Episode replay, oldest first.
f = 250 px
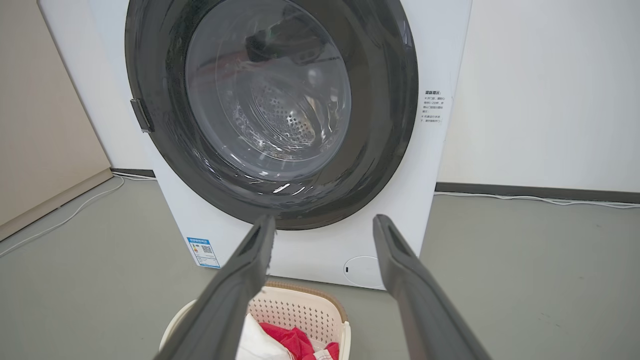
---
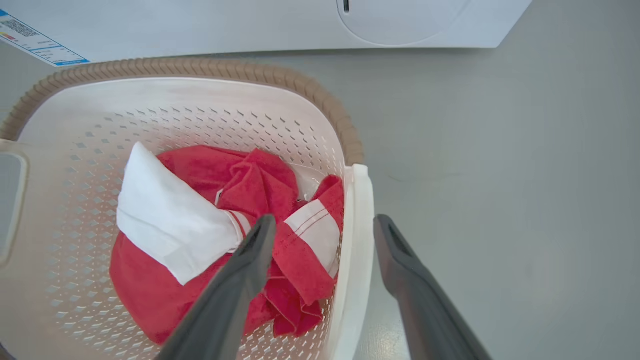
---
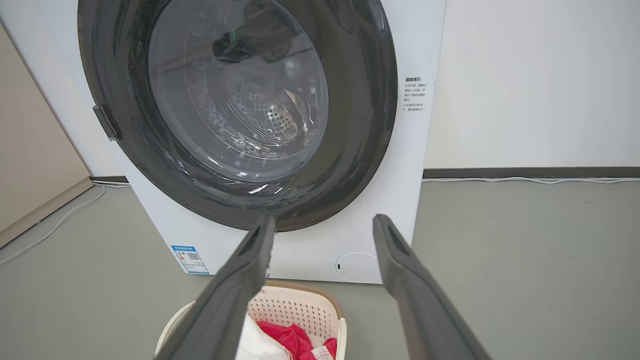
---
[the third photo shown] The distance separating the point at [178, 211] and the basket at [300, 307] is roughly 34 centimeters.
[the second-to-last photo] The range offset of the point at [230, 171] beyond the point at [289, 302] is 3 centimeters.
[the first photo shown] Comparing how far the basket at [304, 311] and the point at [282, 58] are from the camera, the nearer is the point at [282, 58].
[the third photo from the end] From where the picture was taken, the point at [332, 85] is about 39 centimeters away.
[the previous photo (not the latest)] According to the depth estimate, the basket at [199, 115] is 20 centimeters from the camera.
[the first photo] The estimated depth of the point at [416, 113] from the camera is 37 centimeters.
